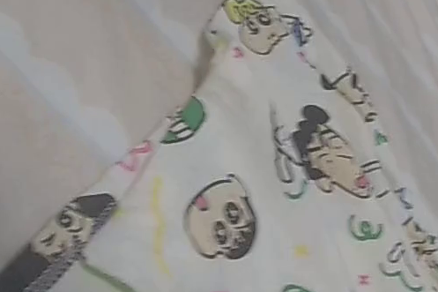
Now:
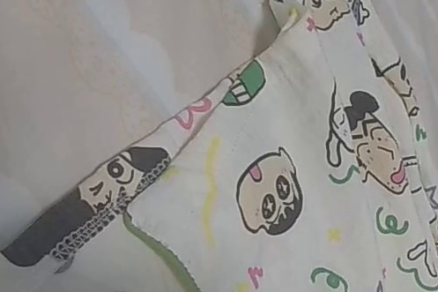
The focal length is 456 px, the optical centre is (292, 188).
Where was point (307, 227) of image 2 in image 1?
[269, 246]
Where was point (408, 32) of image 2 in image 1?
[362, 49]
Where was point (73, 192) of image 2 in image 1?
[27, 247]
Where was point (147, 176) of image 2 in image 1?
[97, 221]
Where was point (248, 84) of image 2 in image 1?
[188, 120]
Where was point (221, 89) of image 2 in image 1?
[161, 129]
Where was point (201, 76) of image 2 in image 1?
[148, 130]
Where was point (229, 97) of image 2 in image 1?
[170, 135]
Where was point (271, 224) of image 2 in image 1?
[228, 249]
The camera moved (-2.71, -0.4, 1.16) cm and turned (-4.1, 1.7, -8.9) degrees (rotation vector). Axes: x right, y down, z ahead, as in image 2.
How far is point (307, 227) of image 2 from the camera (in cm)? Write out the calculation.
In image 1: (269, 246)
Lens distortion: small
Corrected for the turn = (269, 246) rotated by (4.1, -1.7, 8.9) degrees = (249, 208)
Disparity in x = 249 - 307 = -58 px
Pixels from centre = 249 - 292 = -43 px
Depth = (focal length × move right - pixels from centre × move ahead) / disparity = (456 × (-2.71) - (-43) × 1.16) / (-58) = (-1235.76 - (-49.88)) / (-58) = -1185.88 / (-58) = 20.4 cm
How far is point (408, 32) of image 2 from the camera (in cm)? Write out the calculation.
In image 1: (362, 49)
Lens distortion: too large to triangulate
Depth ≈ 35.3 cm
